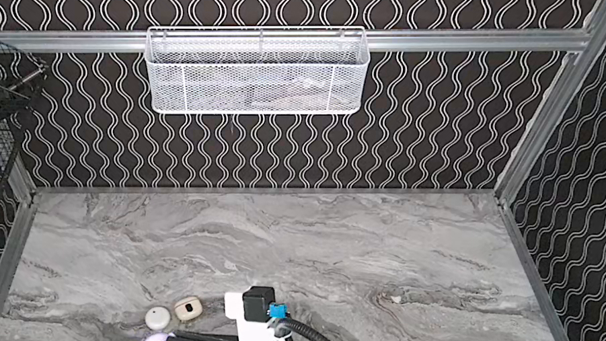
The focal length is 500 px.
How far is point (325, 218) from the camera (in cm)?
117.9
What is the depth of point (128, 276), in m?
1.075
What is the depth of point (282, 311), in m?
0.512
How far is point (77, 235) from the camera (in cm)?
114.6
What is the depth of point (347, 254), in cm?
112.4
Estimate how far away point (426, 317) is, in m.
1.011
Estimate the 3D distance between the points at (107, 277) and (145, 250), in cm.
10.4
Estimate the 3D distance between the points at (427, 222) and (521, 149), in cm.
26.9
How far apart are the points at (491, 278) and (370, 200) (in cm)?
31.8
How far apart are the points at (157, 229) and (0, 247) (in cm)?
36.3
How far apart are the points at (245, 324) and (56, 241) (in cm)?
75.6
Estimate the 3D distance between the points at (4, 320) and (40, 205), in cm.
31.6
